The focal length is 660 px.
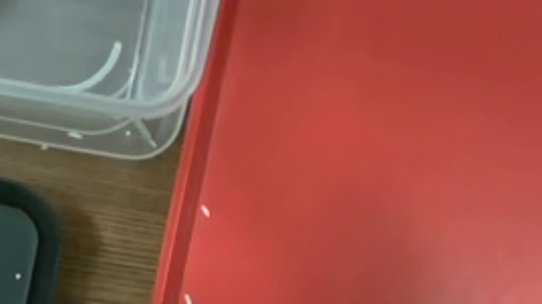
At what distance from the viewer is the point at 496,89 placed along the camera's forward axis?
368mm

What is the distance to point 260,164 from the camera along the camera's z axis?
0.322m

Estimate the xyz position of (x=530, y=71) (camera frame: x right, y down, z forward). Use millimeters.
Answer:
(142, -43, 376)

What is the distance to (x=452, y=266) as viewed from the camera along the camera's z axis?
0.351 metres

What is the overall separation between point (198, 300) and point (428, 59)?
0.569ft

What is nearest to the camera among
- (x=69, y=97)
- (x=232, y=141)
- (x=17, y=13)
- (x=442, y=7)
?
(x=69, y=97)

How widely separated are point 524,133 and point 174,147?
0.638ft

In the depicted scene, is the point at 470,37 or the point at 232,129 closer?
the point at 232,129

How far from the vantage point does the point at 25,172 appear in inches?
11.36

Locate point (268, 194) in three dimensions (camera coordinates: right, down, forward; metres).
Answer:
(-0.001, 0.021, 0.322)

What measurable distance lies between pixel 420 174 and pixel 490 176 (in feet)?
0.141

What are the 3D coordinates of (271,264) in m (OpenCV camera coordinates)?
(0.000, 0.056, 0.320)

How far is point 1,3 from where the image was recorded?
0.943ft

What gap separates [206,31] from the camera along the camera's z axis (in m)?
0.218

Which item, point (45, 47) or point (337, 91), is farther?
point (337, 91)

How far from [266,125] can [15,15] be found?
0.415 ft

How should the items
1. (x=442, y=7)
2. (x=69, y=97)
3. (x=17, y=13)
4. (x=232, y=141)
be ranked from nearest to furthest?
(x=69, y=97) → (x=17, y=13) → (x=232, y=141) → (x=442, y=7)

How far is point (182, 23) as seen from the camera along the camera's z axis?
227 mm

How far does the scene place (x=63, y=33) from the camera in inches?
11.62

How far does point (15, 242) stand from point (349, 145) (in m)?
0.169

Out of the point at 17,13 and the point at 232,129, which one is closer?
the point at 17,13

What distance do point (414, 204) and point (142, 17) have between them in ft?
0.546

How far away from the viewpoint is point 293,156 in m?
0.328
